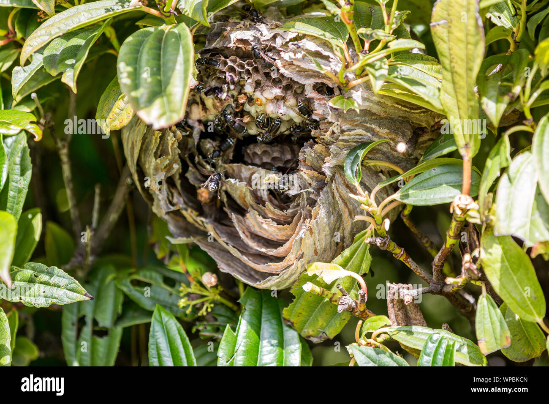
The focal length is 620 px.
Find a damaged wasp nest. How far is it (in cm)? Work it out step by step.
Location: (267, 153)
Edge pixels: (162, 217), (368, 89)
Apparent span = √((368 - 162)² + (217 - 89)²) = 243 px
Physical span ≈ 15.8 cm
Distance from the camera = focal length × physical span / apparent span = 620 × 15.8 / 243 = 40.3 cm
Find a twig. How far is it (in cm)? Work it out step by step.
Location: (399, 255)
Edge pixels: (369, 237), (431, 279)
Apparent span = √((431 - 369)² + (279 - 237)²) = 75 px
Physical span ≈ 4.6 cm
Distance from the camera = focal length × physical span / apparent span = 620 × 4.6 / 75 = 38.0 cm
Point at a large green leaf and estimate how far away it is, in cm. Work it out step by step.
Location: (320, 308)
Edge pixels: (299, 333), (368, 234)
Apparent span = √((368 - 299)² + (333 - 234)²) = 121 px
Physical span ≈ 7.8 cm
Distance from the camera = focal length × physical span / apparent span = 620 × 7.8 / 121 = 40.0 cm
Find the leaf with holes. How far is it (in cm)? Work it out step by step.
Location: (512, 276)
Edge pixels: (485, 230), (539, 320)
Apparent span = √((539 - 485)² + (320 - 230)²) = 105 px
Physical span ≈ 5.6 cm
Distance from the camera = focal length × physical span / apparent span = 620 × 5.6 / 105 = 33.1 cm
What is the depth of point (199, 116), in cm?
41.7
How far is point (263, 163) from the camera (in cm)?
42.7
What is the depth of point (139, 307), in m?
0.472
